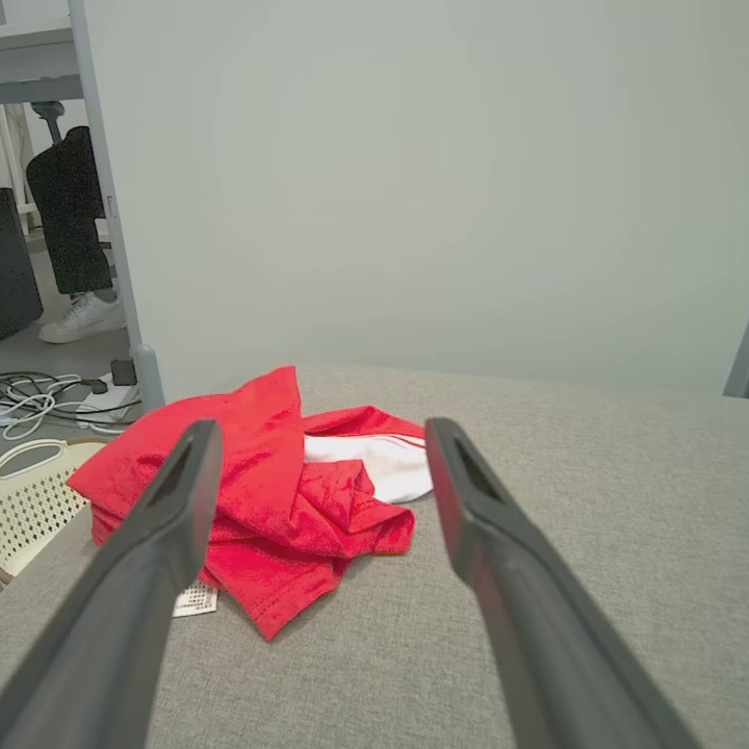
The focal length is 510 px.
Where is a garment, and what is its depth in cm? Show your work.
Pixel: (60, 170)
Edge pixels: (55, 144), (84, 292)
Size in the image = √((84 - 55)² + (292 - 144)²) = 151 px
Real size ≈ 46.5 cm
Depth = focal length × real size / size in the image = 510 × 46.5 / 151 = 157.1 cm
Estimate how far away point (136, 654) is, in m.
0.06
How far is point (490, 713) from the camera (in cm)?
21.5
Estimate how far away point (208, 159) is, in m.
0.78
